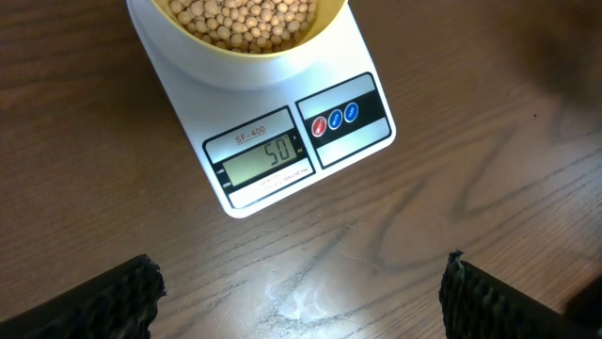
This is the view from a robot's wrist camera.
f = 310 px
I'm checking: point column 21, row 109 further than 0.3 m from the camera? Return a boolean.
false
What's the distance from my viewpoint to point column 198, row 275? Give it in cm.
The depth is 22.8 cm.
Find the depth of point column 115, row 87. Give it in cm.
It's roughly 21.7 cm from the lens.
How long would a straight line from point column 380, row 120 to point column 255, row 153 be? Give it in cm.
Estimated: 10.4 cm.
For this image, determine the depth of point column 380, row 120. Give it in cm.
Looks like 24.7 cm.
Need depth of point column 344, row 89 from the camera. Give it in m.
The depth is 0.235 m.
